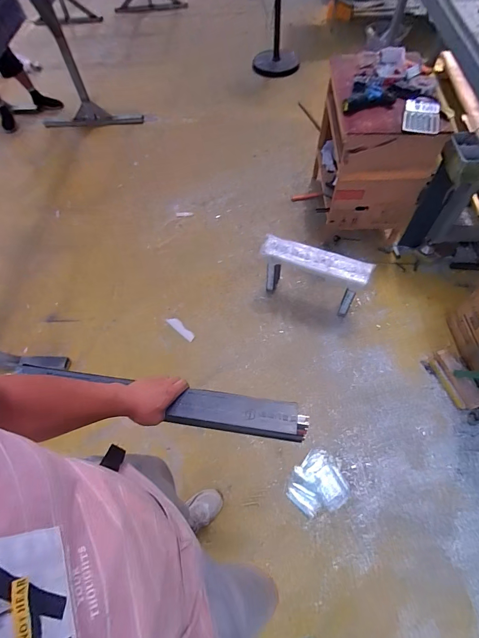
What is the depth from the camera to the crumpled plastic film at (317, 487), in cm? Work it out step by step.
Edges: (297, 465), (339, 508)
Real size parallel to the image plane: about 24.0 cm
Size in pixels = sqrt((339 - 297)^2 + (508 - 465)^2) = 60 px
Focal length: about 330 px
Distance = focal length * real size / size in pixels = 330 * 24.0 / 60 = 132.0 cm
